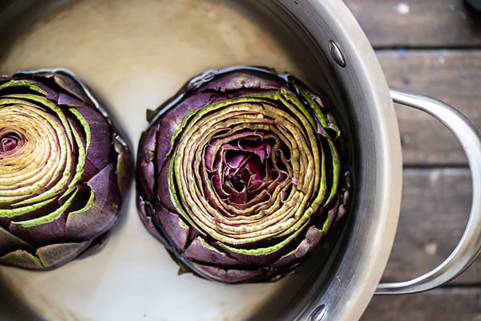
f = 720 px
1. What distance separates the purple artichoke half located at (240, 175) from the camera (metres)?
Depth: 0.332m.
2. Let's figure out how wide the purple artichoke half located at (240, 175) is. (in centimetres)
About 10.0cm across.
